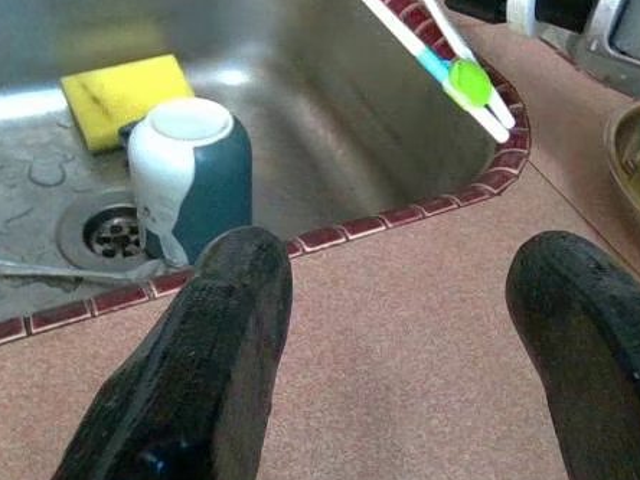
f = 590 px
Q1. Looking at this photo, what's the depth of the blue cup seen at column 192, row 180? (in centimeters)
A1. 36.2 centimeters

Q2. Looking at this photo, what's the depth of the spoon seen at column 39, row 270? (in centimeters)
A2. 38.5 centimeters

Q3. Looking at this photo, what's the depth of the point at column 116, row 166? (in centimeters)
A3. 45.1 centimeters

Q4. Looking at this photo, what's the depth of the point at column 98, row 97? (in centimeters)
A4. 46.1 centimeters

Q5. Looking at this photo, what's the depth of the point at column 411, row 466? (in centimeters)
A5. 18.1 centimeters

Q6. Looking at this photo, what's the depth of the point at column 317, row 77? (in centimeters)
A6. 49.2 centimeters

